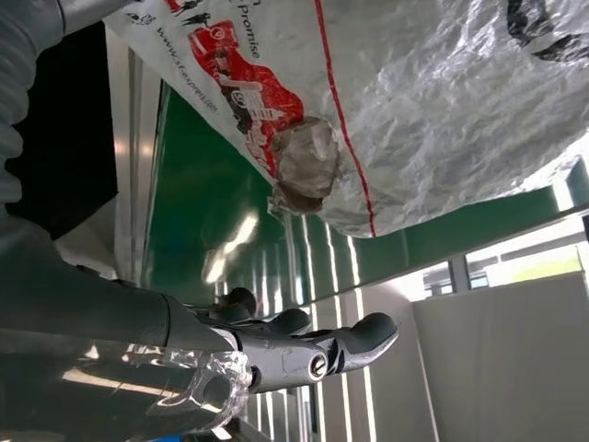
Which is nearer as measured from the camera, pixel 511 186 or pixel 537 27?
pixel 537 27

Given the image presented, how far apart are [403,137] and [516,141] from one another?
8.6cm

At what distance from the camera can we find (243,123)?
302mm

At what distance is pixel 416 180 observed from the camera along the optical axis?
0.332 m

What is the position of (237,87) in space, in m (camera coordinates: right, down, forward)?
(-0.040, -0.093, 0.276)

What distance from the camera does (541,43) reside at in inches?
9.32

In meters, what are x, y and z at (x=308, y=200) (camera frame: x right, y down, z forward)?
(0.012, -0.018, 0.352)

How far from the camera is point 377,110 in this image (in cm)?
28.0

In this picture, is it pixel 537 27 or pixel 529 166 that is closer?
pixel 537 27

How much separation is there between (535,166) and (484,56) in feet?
0.391

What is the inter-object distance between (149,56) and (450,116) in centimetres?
21.3

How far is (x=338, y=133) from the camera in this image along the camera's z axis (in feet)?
0.989

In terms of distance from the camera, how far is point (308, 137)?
0.299m

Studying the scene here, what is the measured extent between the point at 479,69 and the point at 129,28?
0.221m

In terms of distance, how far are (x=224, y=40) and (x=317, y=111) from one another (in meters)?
0.078

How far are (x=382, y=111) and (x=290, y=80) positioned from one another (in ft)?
0.229

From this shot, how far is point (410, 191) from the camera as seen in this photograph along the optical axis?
337mm

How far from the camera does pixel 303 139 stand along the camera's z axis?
30.0 cm

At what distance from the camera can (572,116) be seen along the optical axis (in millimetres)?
287

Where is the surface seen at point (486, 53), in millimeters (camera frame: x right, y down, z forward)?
(116, -101, 241)

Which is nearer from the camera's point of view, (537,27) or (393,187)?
(537,27)
